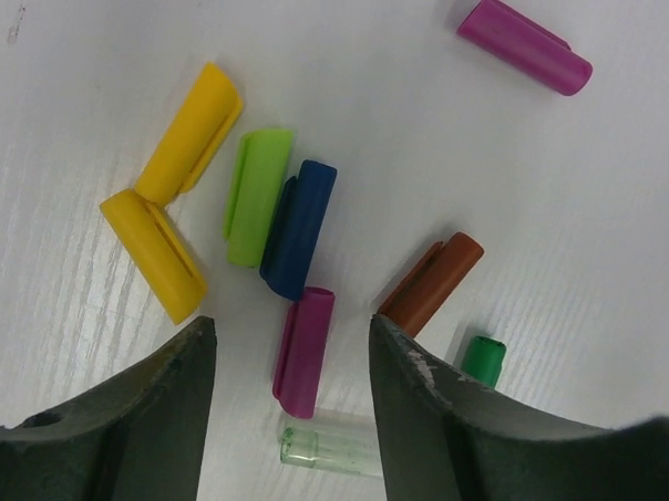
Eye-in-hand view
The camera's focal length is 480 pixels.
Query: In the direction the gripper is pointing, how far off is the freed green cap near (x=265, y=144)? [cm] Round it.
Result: 3 cm.
